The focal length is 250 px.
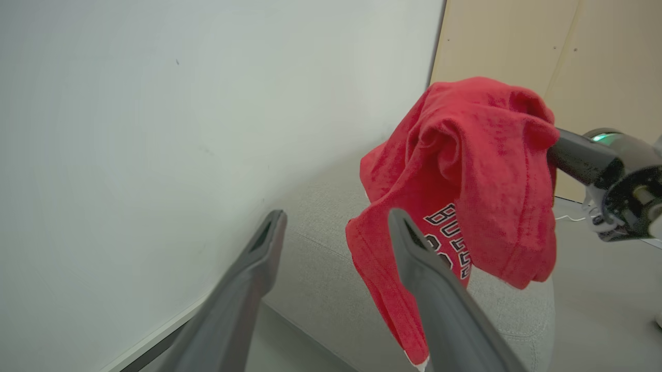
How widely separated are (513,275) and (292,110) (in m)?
0.654

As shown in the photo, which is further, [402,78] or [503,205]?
[402,78]

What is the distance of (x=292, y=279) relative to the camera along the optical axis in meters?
0.496

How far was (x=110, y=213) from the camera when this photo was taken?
41.8 cm

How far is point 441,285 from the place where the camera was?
69 mm

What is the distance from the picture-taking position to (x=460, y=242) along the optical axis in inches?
6.70

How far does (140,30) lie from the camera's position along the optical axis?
0.373m

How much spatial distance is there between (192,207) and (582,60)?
147.9cm

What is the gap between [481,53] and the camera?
120.4 cm

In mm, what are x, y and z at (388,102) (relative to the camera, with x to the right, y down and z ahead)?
(270, -451, 1185)

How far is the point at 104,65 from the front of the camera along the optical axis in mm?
352

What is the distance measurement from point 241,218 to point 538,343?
2.117 feet

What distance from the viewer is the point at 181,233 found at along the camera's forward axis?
1.777 ft

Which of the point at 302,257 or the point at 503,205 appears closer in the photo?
the point at 503,205

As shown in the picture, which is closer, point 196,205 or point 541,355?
point 541,355

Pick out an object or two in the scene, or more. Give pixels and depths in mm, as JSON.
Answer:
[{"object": "beige panel", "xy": [517, 41], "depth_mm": 1061}, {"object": "clothing", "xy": [465, 171], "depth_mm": 150}]

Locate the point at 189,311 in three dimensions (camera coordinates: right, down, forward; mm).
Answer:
(-347, 280, 606)

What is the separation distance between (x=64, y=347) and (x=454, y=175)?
66.8 cm
